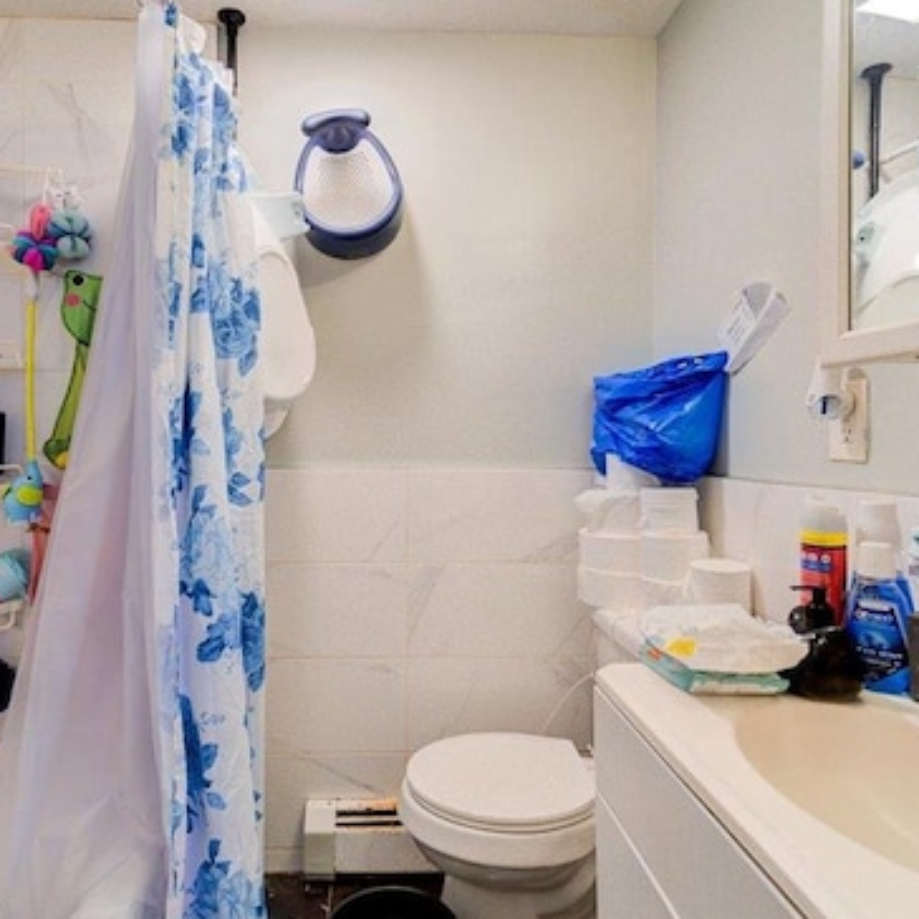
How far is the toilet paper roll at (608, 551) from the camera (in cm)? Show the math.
Opposite edges: (577, 549), (638, 553)
Real size ≈ 13.7 cm
Size in pixels = √((638 − 577)² + (553 − 549)²) = 61 px
Focal length ≈ 650 px
Depth = focal length × real size / size in pixels = 650 × 13.7 / 61 = 146.0 cm
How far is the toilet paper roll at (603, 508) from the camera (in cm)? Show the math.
Opposite edges: (575, 510), (640, 510)
Real size ≈ 14.7 cm
Size in pixels = 640 − 575 = 65 px
Depth = focal length × real size / size in pixels = 650 × 14.7 / 65 = 147.0 cm
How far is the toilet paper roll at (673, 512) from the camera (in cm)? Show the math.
Opposite edges: (639, 510), (698, 510)
Real size ≈ 12.7 cm
Size in pixels = 698 − 639 = 59 px
Depth = focal length × real size / size in pixels = 650 × 12.7 / 59 = 139.9 cm
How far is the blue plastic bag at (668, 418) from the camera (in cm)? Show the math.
Opposite edges: (591, 418), (724, 418)
Real size ≈ 29.3 cm
Size in pixels = 724 − 591 = 133 px
Depth = focal length × real size / size in pixels = 650 × 29.3 / 133 = 143.2 cm
